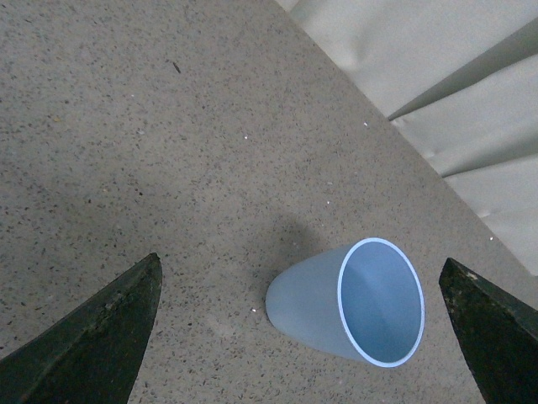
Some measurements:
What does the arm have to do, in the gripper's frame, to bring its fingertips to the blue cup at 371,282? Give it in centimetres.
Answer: 7.0 centimeters right, 10.9 centimeters down, 11.7 centimeters forward
